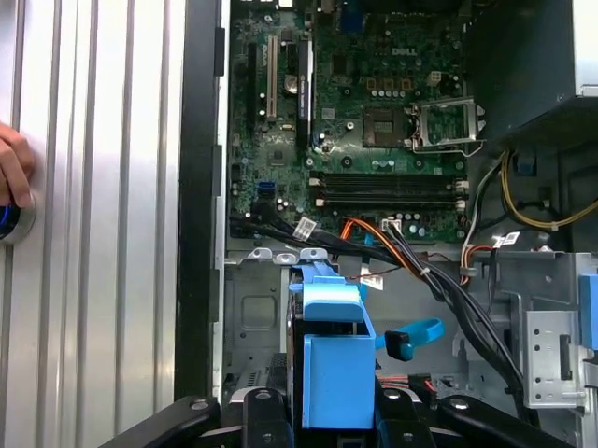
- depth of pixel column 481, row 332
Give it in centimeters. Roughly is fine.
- That's 28 centimeters.
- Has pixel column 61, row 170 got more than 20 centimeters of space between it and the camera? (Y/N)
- Y
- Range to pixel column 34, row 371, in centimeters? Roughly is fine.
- Its depth is about 38 centimeters.
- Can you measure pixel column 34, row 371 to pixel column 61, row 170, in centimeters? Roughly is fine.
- Straight line: 21 centimeters.
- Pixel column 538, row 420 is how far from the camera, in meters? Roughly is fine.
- The depth is 0.25 meters.
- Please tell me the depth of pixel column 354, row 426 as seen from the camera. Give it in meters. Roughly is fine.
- Depth: 0.11 meters.
